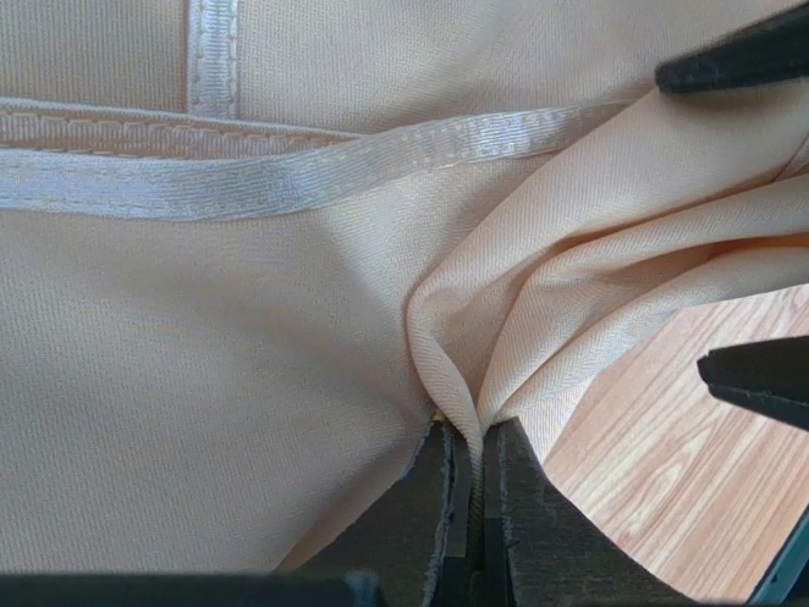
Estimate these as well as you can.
Say whether the thin peach-tan cloth napkin located at column 20, row 362 is less than 0.05 meters from the pincer tips. Write 1 for yes and 0 for no.
0
